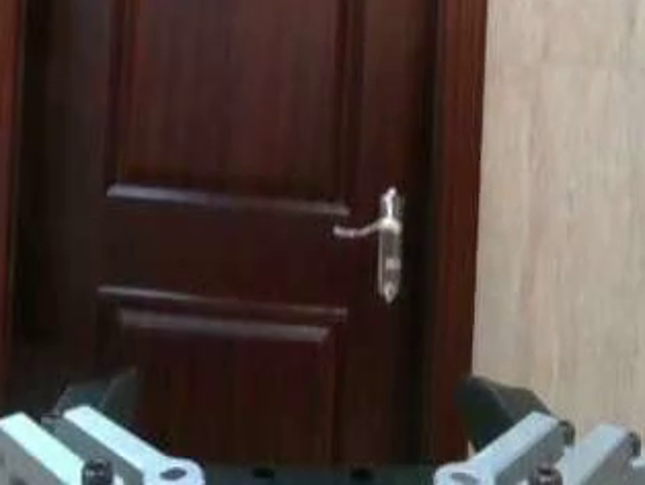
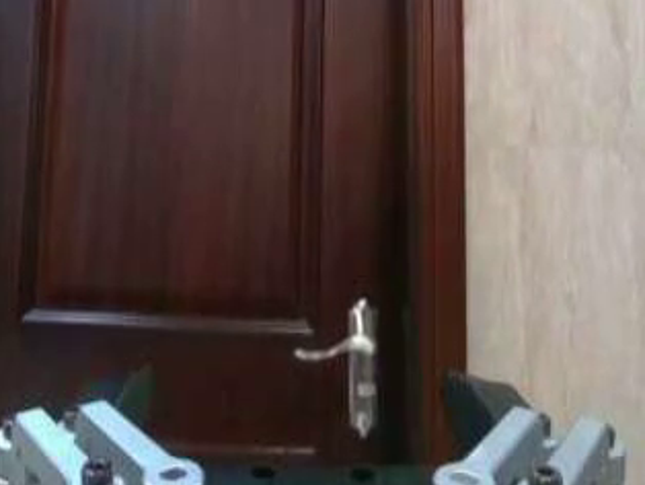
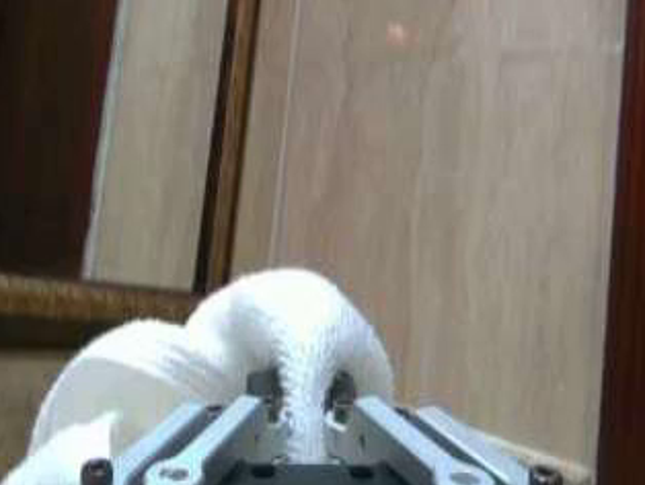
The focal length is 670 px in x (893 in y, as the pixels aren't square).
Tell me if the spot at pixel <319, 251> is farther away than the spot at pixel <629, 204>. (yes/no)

Yes.

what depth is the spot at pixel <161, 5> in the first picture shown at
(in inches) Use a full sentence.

The distance from the camera to the spot at pixel <161, 5> in the first picture shown is 43 in.

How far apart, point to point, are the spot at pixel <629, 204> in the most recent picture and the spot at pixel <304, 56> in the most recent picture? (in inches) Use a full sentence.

The actual distance between the spot at pixel <629, 204> in the most recent picture and the spot at pixel <304, 56> in the most recent picture is close to 15 in.

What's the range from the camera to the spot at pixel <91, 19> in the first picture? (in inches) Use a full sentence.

The depth at the spot at pixel <91, 19> in the first picture is 43 in.

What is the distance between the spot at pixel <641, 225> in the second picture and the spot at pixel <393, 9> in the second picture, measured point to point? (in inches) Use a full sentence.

Going straight from the spot at pixel <641, 225> in the second picture to the spot at pixel <393, 9> in the second picture covers 16 in.

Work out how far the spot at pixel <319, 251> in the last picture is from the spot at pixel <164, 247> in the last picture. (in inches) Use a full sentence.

As the crow flies, the spot at pixel <319, 251> in the last picture to the spot at pixel <164, 247> in the last picture is 8 in.

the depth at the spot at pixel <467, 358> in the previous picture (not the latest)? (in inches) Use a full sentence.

From the lens, the spot at pixel <467, 358> in the previous picture (not the latest) is about 36 in away.

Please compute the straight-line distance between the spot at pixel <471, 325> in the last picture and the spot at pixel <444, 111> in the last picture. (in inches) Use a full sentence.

The spot at pixel <444, 111> in the last picture lies at a distance from the spot at pixel <471, 325> in the last picture of about 7 in.

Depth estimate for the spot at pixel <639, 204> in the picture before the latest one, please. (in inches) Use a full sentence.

The spot at pixel <639, 204> in the picture before the latest one is at a depth of 38 in.

